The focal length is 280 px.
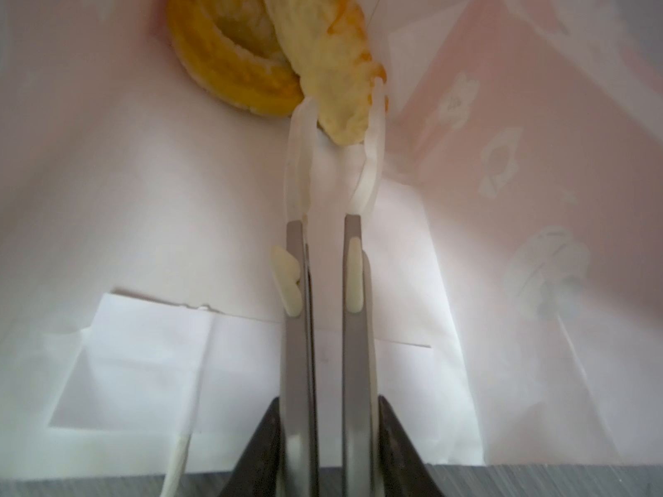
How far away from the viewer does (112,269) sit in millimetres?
122

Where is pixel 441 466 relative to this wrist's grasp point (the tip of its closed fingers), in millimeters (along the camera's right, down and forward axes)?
(63, 63, 62)

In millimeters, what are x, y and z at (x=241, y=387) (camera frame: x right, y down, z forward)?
(-41, 60, 127)

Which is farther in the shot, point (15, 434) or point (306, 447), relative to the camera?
point (15, 434)

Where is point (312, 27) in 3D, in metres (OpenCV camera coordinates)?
(-0.012, -0.132, 0.179)

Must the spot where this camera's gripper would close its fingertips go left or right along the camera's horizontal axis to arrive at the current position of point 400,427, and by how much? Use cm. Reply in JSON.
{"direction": "right", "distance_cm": 2.0}

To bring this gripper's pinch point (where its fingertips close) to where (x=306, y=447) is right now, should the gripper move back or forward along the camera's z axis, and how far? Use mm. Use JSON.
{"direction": "back", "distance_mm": 26}

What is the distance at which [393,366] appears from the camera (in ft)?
0.539

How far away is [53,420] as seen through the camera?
99 millimetres

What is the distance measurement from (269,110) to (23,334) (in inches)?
6.55

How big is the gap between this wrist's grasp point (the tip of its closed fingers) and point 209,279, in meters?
0.081

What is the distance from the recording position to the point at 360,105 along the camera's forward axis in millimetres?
192

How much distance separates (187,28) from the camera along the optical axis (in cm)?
17.1

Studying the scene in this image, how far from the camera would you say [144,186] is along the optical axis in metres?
0.141

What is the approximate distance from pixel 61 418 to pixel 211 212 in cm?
9.8

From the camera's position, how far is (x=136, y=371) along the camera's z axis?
0.113 metres

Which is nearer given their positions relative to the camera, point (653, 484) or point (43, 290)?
point (43, 290)

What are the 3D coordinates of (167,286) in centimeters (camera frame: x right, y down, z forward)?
(-7.5, 1.7, 12.7)

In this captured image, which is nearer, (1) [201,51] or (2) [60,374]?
(2) [60,374]

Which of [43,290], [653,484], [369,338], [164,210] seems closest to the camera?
[369,338]

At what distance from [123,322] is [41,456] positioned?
0.046 meters

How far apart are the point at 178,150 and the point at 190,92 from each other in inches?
1.98

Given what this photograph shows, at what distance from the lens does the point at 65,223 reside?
0.398ft

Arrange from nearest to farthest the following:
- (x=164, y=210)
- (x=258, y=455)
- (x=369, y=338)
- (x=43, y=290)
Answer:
(x=258, y=455)
(x=369, y=338)
(x=43, y=290)
(x=164, y=210)

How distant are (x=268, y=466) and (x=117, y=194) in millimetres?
135

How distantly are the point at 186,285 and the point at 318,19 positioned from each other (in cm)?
16.9

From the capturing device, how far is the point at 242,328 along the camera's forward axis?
0.444 ft
